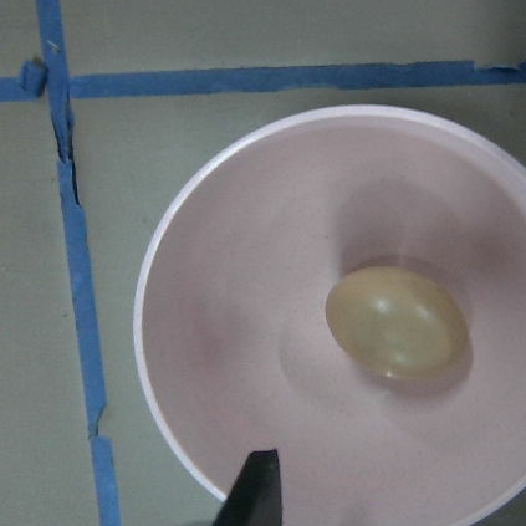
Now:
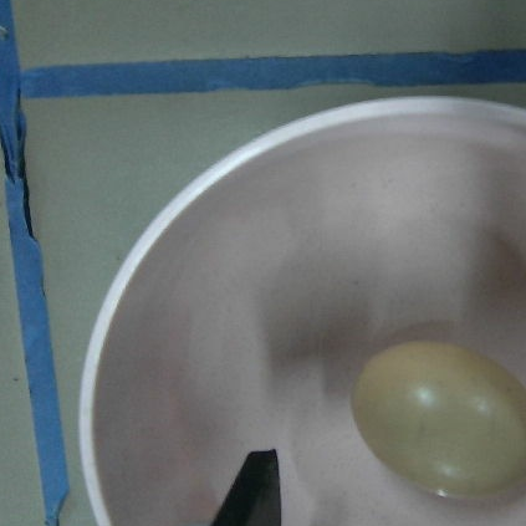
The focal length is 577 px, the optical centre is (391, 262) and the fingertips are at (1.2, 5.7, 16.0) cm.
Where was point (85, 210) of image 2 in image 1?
[119, 184]
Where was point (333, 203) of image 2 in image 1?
[308, 176]
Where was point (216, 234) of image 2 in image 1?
[223, 200]
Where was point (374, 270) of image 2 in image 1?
[340, 226]
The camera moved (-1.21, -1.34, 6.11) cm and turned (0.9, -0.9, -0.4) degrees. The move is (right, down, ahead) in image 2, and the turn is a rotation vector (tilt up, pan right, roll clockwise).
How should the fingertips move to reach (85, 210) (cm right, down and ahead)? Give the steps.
In image 1: (119, 184)
Lens distortion: small
Without the rotation = (119, 184) rotated by (-0.9, 0.9, 0.4) degrees = (131, 192)
Shift in x = 131 - 85 = 46 px
Pixels from centre = 131 - 391 = -260 px
Depth = (focal length × move right - pixels from centre × move ahead) / shift = (577 × (-1.21) - (-260) × 6.11) / 46 = (-698.17 - (-1588.6)) / 46 = 890.43 / 46 = 19.4 cm
Right of the camera = (x - centre x) × depth / focal length = (85 - 391) × 19.4 / 577 = -10.3 cm
Down from the camera = (y - centre y) × depth / focal length = (210 - 262) × 19.4 / 577 = -1.7 cm
Offset = (right, down, depth) - fingertips = (-10.3, -1.7, 19.4) - (1.2, 5.7, 16.0) = (-11.5, -7.4, 3.4) cm
Would closing now pinch that exact spot? no
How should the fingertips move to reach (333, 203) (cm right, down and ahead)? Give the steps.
In image 1: (308, 176)
Lens distortion: small
Without the rotation = (308, 176) rotated by (-0.9, 0.9, 0.4) degrees = (318, 185)
Shift in y = 185 - 203 = -18 px
Pixels from centre = 185 - 262 = -77 px
Depth = (focal length × move down - pixels from centre × move ahead) / shift = (577 × (-1.34) - (-77) × 6.11) / (-18) = (-773.18 - (-470.47)) / (-18) = -302.71 / (-18) = 16.8 cm
Right of the camera = (x - centre x) × depth / focal length = (333 - 391) × 16.8 / 577 = -1.7 cm
Down from the camera = (y - centre y) × depth / focal length = (203 - 262) × 16.8 / 577 = -1.7 cm
Offset = (right, down, depth) - fingertips = (-1.7, -1.7, 16.8) - (1.2, 5.7, 16.0) = (-2.9, -7.4, 0.8) cm
Would closing now pinch that exact spot? no
